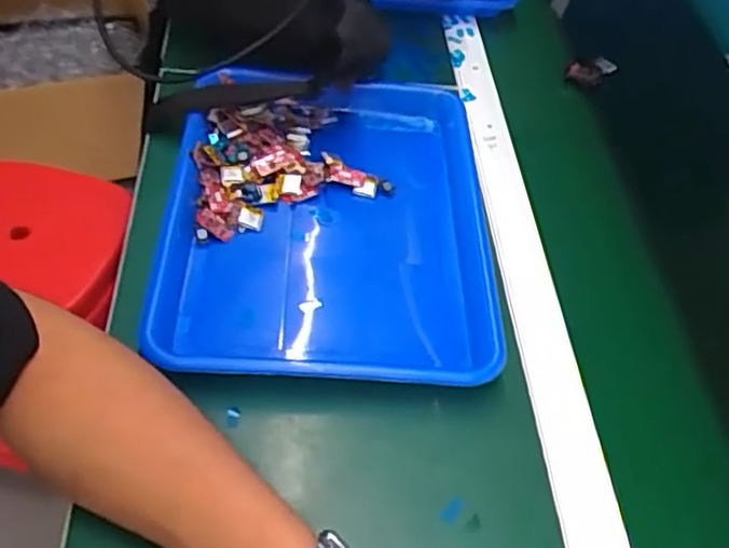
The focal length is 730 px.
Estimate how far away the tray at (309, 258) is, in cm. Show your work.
Edge pixels: (140, 317), (503, 320)
Actual span: about 29.7 cm
Span in pixels = sqrt((503 - 140)^2 + (320 - 317)^2) = 363 px
Distance = focal length * actual span / span in pixels = 730 * 29.7 / 363 = 59.7 cm
